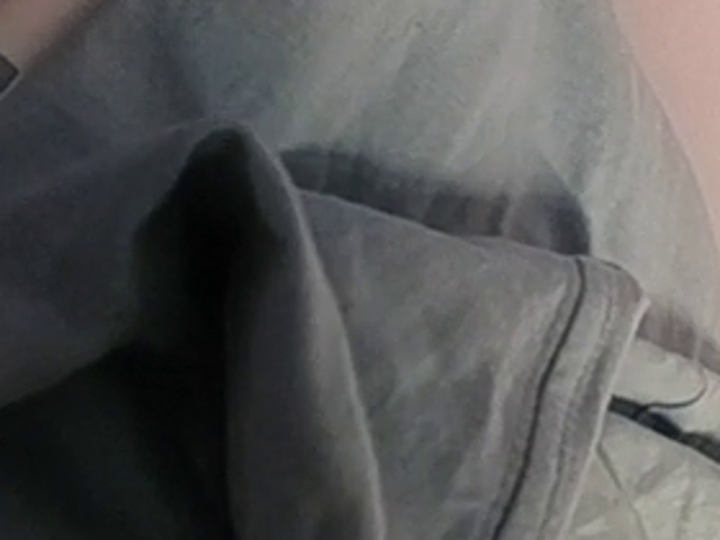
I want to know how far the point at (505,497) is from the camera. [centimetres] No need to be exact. 12 cm
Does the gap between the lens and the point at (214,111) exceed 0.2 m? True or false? False
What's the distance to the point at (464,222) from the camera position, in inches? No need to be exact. 6 in
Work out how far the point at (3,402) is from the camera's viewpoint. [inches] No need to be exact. 4 in
